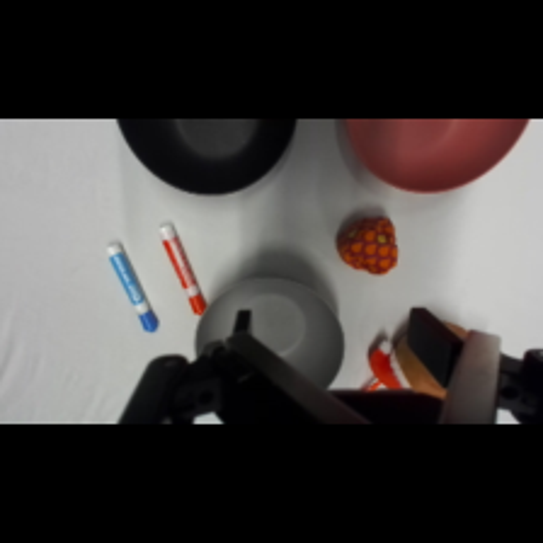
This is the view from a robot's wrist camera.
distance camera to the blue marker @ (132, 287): 37.2 cm
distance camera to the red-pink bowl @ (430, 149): 33.1 cm
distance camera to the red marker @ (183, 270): 36.4 cm
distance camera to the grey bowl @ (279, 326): 39.2 cm
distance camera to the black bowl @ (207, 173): 33.2 cm
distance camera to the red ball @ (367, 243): 30.8 cm
